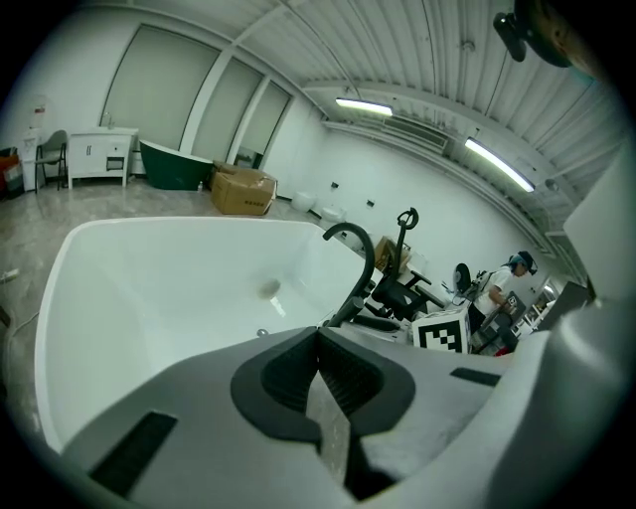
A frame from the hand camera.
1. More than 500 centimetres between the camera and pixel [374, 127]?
No
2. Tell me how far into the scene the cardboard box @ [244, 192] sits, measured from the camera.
1.911 metres
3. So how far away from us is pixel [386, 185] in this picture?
3.043 metres
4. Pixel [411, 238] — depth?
2.883 metres
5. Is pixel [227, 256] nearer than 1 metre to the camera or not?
Yes
